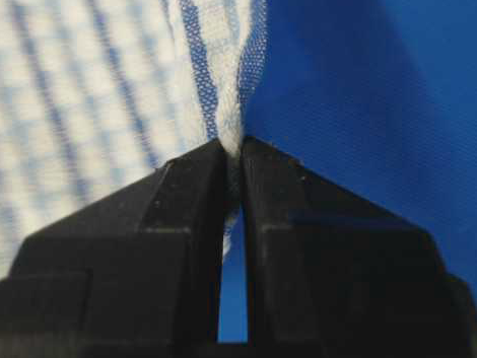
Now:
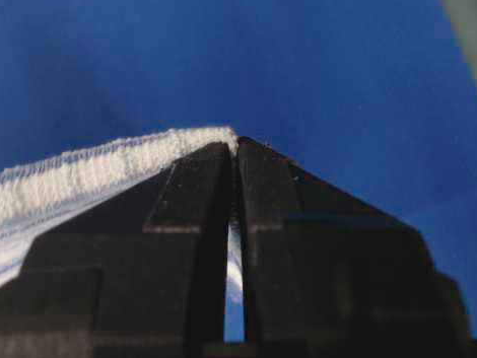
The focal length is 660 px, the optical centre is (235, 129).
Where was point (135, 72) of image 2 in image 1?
out of view
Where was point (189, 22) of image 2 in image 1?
out of view
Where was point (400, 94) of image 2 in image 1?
out of view
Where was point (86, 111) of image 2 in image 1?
out of view
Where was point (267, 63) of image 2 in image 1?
out of view
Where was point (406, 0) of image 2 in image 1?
out of view
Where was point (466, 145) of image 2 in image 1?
out of view
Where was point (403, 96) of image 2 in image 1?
out of view
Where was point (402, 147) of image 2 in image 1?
out of view
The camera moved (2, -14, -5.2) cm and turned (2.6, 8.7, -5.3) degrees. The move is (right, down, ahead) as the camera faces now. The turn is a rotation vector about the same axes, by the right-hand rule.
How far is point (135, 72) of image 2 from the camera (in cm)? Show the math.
Same point in image 1: out of view, so can't triangulate
Depth ≈ 32.6 cm
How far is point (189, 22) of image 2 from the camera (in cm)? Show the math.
Same point in image 1: out of view, so can't triangulate
Depth ≈ 33.8 cm
